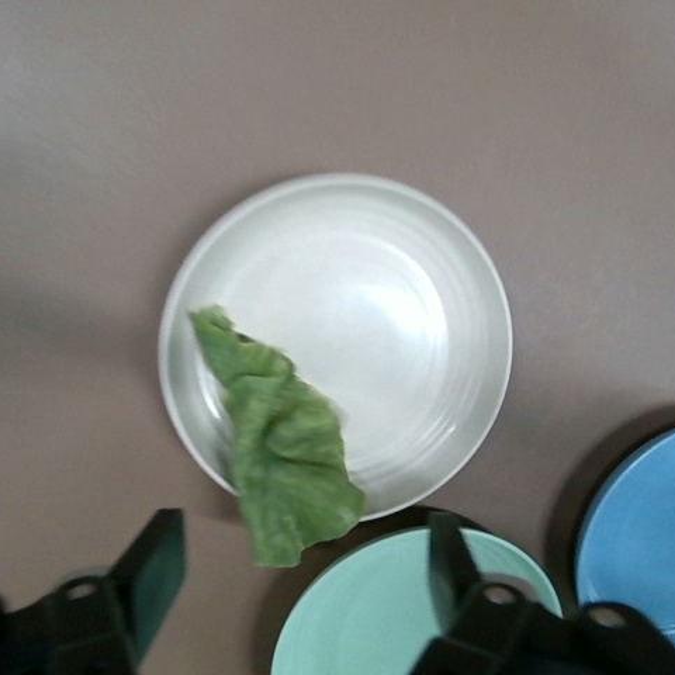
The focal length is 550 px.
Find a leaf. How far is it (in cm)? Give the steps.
Position in the image: (300, 499)
Edge pixels: (233, 442), (334, 410)
Size in the image = √((334 − 233)² + (442 − 410)²) = 106 px
Actual size ≈ 5.9 cm
Depth = focal length × actual size ÷ size in the image = 550 × 5.9 ÷ 106 = 30.6 cm
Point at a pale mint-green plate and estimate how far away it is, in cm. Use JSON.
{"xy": [366, 619], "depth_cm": 36.3}
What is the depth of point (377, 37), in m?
0.298
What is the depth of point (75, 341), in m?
0.302
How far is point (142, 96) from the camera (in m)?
0.284
